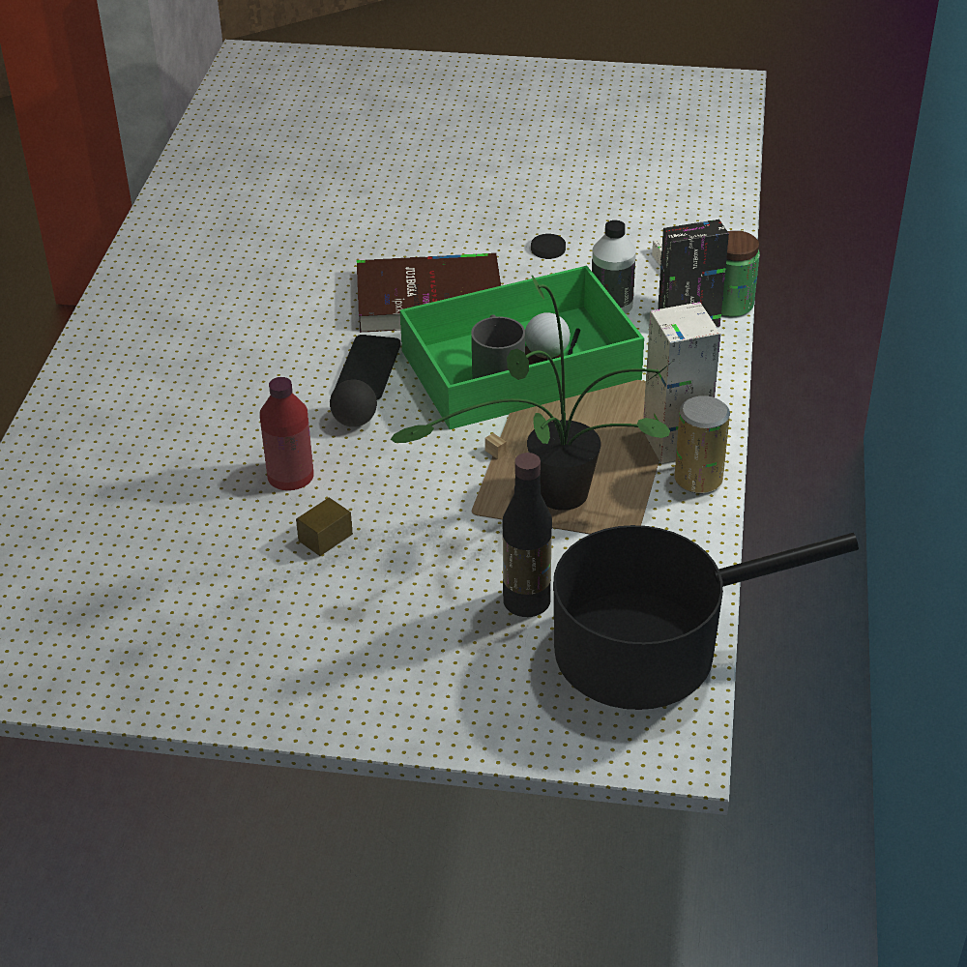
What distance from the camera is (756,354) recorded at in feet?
13.09

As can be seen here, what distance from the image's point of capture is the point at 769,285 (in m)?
4.20

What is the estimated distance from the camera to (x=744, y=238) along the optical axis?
8.466 ft

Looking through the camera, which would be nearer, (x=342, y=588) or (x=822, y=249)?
(x=342, y=588)

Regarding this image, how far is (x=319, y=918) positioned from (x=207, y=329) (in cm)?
98.9

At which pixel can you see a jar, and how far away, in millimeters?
(740,274), 2571 millimeters

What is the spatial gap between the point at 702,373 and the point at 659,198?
27.00 inches

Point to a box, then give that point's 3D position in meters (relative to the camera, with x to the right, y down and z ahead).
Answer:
(688, 369), at (0.269, -0.150, 2.272)

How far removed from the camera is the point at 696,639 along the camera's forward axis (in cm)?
198.8

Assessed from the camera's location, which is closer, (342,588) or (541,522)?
(541,522)

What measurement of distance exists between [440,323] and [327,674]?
26.76 inches

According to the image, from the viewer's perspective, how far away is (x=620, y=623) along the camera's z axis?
7.019 feet

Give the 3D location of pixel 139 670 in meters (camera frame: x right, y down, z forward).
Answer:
(-0.418, 0.227, 2.095)

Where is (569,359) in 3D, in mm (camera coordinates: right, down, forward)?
(121, -175, 2436)

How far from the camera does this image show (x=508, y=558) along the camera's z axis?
210.4 cm

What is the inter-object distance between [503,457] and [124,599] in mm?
552

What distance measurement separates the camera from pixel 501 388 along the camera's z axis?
2422 mm

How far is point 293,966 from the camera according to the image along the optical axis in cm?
277.8

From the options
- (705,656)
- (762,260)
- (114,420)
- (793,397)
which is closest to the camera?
(705,656)
